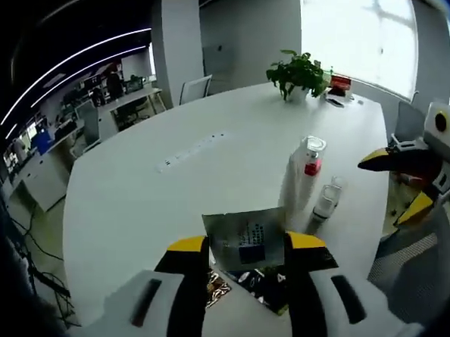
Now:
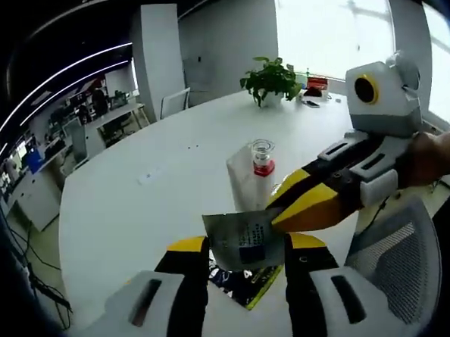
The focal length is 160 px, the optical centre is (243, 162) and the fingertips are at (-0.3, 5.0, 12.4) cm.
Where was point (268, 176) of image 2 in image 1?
[316, 175]
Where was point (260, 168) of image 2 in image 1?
[309, 166]
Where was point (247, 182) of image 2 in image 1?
[298, 181]
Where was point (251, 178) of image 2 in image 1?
[301, 177]
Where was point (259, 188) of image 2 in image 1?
[304, 187]
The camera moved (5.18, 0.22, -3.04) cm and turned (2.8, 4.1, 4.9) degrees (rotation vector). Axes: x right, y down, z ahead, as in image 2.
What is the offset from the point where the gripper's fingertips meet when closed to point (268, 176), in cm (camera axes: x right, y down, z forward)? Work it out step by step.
Same point in image 1: (316, 175)
Lens distortion: too large to triangulate
Estimated depth ≈ 27.0 cm
Right of the camera = (x - centre x) · depth / focal length = (268 - 243) · 27.0 / 160 = 4.2 cm
Down from the camera = (y - centre y) · depth / focal length = (176 - 162) · 27.0 / 160 = 2.4 cm
Offset = (right, down, depth) - fingertips = (4.2, 2.4, 27.0) - (-0.3, 5.0, 12.4) = (4.5, -2.6, 14.6) cm
Between the fingers? no
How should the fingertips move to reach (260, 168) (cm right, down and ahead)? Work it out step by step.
Same point in image 1: (309, 166)
Lens distortion: small
Corrected for the turn = (309, 166) rotated by (-2.8, -4.1, -4.9) degrees = (296, 169)
Parallax in x = 296 - 260 = 36 px
Pixels from centre = 296 - 243 = 53 px
Depth = (focal length · move right - pixels from centre · move ahead) / parallax = (160 · 5.18 - 53 · (-3.04)) / 36 = (828.8 - (-161.12)) / 36 = 989.92 / 36 = 27.5 cm
Right of the camera = (x - centre x) · depth / focal length = (260 - 243) · 27.5 / 160 = 2.9 cm
Down from the camera = (y - centre y) · depth / focal length = (168 - 162) · 27.5 / 160 = 1.0 cm
Offset = (right, down, depth) - fingertips = (2.9, 1.0, 27.5) - (-0.3, 5.0, 12.4) = (3.2, -4.0, 15.1) cm
Between the fingers? no
